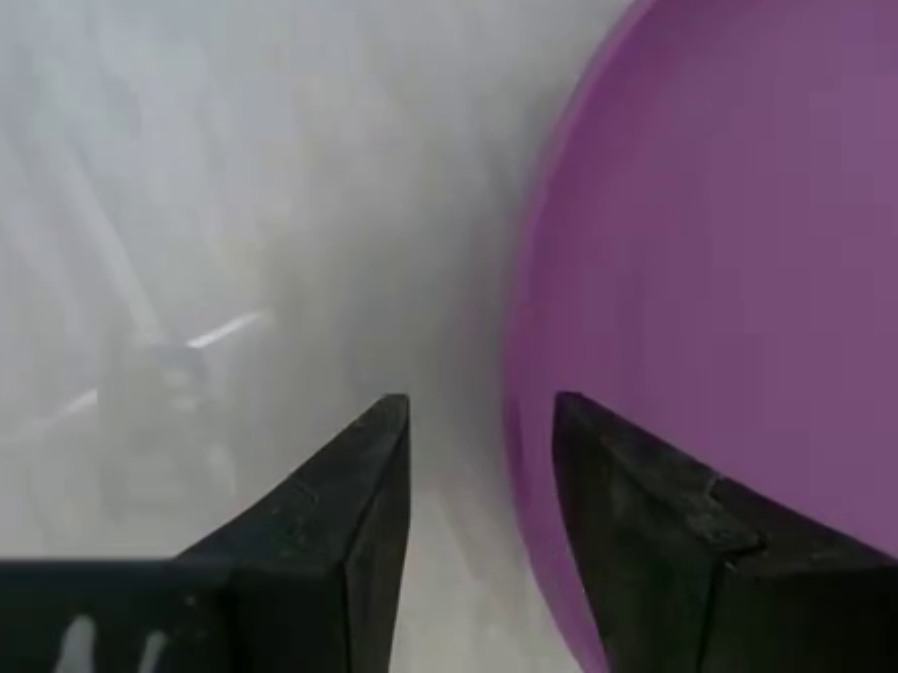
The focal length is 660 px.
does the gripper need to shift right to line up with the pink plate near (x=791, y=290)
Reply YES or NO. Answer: YES
